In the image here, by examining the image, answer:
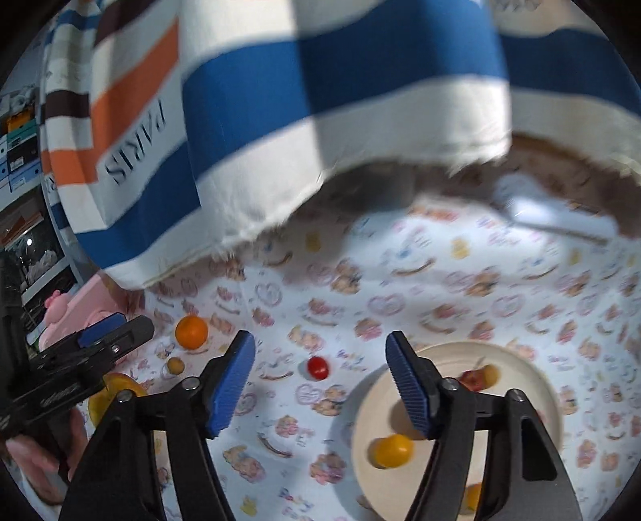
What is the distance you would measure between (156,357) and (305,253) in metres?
0.291

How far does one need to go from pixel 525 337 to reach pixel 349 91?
301 mm

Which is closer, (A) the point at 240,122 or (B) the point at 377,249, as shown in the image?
(A) the point at 240,122

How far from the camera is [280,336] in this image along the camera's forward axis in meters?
0.304

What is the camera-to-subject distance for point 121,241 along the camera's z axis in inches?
9.90

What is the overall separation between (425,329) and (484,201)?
0.151m

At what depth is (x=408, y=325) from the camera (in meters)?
0.246

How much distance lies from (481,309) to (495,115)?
185 mm

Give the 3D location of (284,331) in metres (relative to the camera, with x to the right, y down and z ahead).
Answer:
(-0.046, 0.077, 0.302)

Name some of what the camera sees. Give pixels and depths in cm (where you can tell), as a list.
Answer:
- cream plate (533, 385)
- yellow fruit (391, 451): 14.1 cm
- smaller brownish fruit (175, 365): 26.2 cm
- little red fruit (317, 367): 23.9 cm

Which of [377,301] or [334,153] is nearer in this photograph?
[334,153]

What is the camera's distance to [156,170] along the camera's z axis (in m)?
0.193

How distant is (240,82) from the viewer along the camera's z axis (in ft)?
0.321

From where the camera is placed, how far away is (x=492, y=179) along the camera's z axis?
22.6 centimetres

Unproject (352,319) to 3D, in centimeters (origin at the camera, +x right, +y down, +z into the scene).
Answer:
(3.4, 5.3, 26.0)

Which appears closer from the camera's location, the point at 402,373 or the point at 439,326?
the point at 402,373

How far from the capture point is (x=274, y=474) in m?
0.156

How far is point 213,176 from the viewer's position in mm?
120
